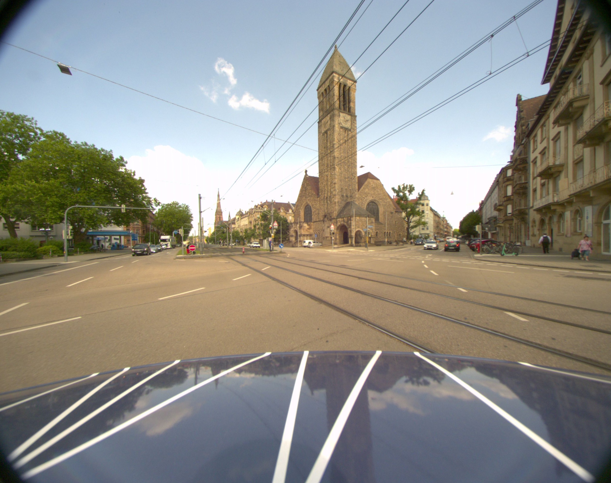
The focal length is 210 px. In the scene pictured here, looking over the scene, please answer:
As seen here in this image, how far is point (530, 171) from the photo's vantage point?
2913 centimetres

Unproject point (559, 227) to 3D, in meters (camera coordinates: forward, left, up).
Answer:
(20.66, -24.29, 1.54)

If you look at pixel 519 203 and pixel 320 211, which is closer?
pixel 519 203

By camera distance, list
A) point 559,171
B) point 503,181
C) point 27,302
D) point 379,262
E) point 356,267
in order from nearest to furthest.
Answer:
point 27,302 → point 356,267 → point 379,262 → point 559,171 → point 503,181

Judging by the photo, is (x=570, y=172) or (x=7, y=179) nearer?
(x=570, y=172)

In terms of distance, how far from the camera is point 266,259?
62.6ft

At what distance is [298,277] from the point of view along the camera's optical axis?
9.69m

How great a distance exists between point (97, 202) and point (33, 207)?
815 centimetres

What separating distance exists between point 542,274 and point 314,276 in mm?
12536

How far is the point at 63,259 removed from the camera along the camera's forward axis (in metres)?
24.3

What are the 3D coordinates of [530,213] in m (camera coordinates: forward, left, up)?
(28.80, -30.07, 4.07)

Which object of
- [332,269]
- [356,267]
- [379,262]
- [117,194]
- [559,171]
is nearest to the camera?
[332,269]

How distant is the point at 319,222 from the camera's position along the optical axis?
59938mm

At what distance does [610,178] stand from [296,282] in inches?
693

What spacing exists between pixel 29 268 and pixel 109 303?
18.6m

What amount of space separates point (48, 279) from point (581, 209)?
35.8m

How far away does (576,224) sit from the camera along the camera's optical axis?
17.6m

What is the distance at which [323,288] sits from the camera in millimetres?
8089

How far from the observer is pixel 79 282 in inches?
405

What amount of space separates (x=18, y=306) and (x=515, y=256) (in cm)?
2955

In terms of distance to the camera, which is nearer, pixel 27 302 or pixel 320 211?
pixel 27 302

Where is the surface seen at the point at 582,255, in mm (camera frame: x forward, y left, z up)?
(13913, -17889, -720)

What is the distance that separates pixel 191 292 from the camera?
730cm
